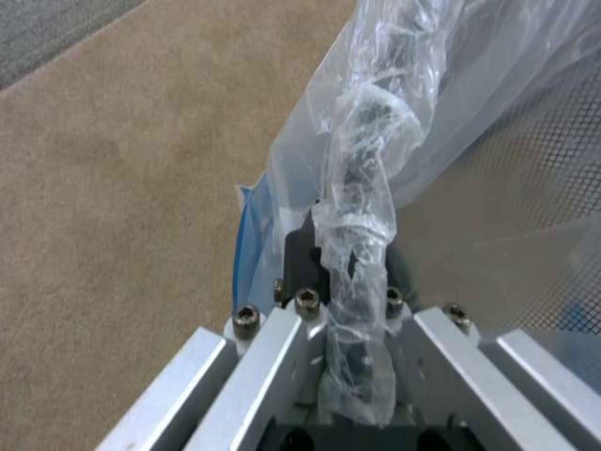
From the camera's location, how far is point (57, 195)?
0.449 m

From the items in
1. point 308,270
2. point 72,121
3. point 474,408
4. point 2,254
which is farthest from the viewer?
point 72,121

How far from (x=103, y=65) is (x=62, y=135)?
13.9cm

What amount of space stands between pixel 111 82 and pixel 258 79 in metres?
0.279

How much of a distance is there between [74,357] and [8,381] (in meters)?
0.065

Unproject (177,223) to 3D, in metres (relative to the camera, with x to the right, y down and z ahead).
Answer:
(-0.196, -0.006, 0.484)

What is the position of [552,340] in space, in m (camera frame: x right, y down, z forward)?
(0.164, 0.055, 0.196)

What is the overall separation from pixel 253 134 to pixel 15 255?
1.267 ft

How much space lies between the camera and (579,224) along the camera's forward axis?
7.23 inches

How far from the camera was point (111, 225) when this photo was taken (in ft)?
1.490

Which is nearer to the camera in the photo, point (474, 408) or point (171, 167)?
point (474, 408)

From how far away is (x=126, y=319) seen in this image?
16.25 inches

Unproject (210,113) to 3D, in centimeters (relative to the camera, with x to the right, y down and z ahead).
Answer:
(-17.4, -16.7, 58.5)

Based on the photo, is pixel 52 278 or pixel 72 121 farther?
pixel 72 121

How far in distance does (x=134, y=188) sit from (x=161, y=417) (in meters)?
0.491

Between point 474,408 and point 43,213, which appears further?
point 43,213

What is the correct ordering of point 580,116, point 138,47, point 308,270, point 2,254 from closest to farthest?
1. point 308,270
2. point 580,116
3. point 2,254
4. point 138,47

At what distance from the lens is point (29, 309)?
0.385 metres

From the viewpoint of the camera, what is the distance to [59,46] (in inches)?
21.73

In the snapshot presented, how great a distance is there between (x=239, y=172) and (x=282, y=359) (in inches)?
19.54

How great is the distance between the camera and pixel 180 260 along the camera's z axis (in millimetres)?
463

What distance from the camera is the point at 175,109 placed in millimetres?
568

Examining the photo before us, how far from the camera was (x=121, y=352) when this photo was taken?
39.6cm
